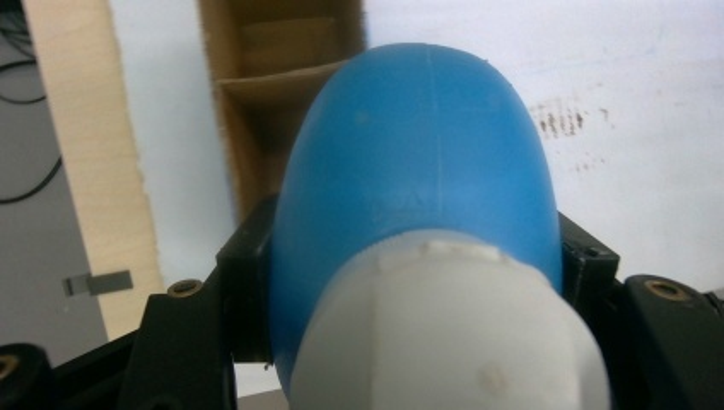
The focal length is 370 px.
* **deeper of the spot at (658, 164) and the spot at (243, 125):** spot at (658, 164)
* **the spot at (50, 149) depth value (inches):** 44
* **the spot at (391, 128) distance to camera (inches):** 3
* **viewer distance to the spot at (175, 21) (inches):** 15
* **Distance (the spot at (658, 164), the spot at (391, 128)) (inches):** 20
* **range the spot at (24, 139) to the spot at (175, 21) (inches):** 43
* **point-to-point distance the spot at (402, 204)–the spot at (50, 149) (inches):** 56
